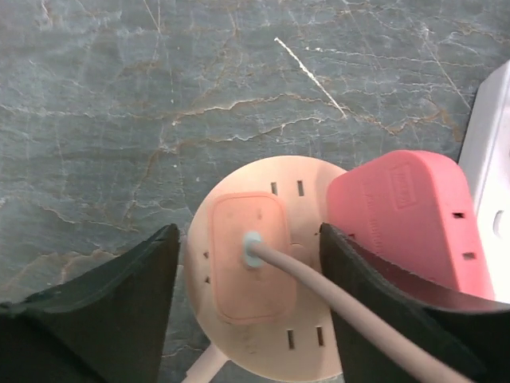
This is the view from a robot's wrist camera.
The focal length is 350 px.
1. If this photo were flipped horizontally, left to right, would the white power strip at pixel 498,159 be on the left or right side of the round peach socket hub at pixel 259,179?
Left.
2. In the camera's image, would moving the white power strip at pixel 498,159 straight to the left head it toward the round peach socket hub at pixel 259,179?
Yes.
